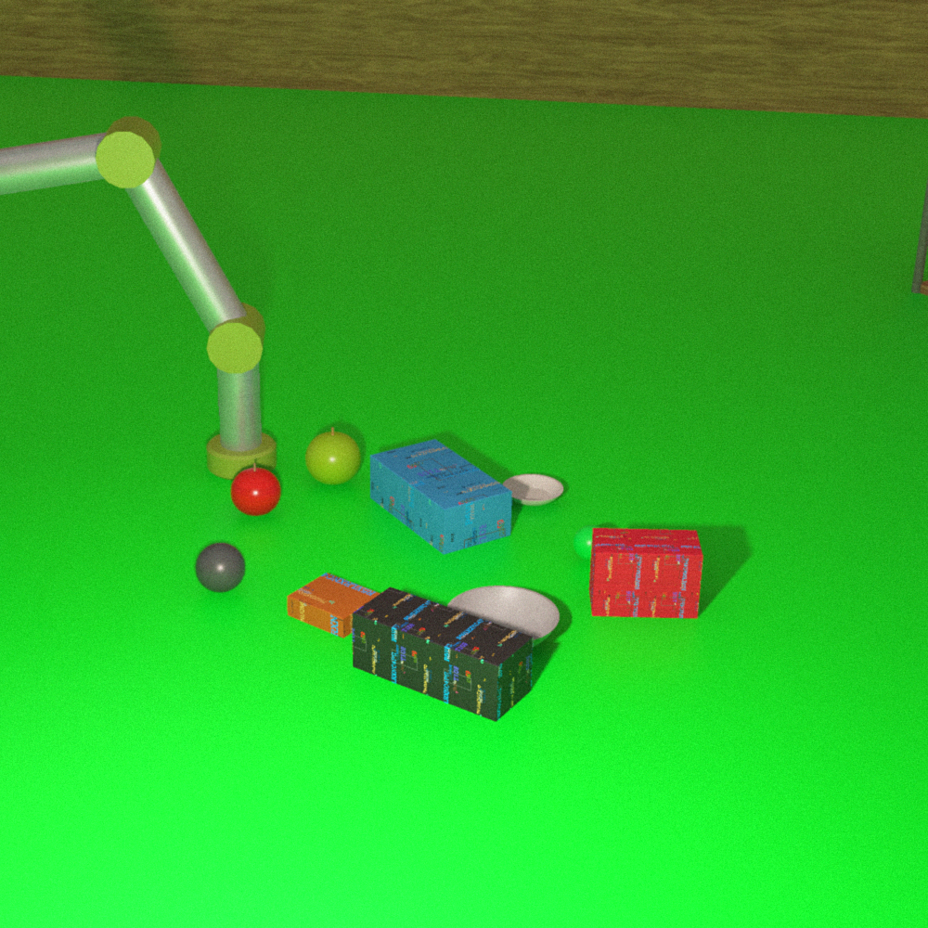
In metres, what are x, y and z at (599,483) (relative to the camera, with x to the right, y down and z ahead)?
(0.178, 0.026, 2.130)

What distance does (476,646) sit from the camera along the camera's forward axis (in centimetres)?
163.5

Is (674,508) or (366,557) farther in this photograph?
(674,508)

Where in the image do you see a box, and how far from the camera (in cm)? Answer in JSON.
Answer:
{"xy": [443, 652], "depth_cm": 163.8}

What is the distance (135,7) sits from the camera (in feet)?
13.632

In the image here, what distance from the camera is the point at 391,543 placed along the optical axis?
197.0cm

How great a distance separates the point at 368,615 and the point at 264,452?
49.3 centimetres

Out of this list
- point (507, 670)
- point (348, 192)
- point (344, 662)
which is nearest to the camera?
point (507, 670)

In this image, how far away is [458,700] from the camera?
1.649m

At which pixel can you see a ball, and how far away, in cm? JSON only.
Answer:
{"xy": [220, 567], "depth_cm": 182.1}

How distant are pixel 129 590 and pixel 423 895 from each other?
61.9 cm

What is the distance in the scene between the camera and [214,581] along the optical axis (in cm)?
182.5

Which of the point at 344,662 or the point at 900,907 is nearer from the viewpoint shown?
the point at 900,907

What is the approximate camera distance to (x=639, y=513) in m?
2.055

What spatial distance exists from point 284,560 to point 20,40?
108.86 inches

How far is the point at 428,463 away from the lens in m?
2.033

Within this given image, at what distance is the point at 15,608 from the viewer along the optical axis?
181.4 centimetres

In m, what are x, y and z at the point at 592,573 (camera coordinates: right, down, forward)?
(0.145, 0.123, 1.830)

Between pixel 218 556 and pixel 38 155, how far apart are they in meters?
0.540
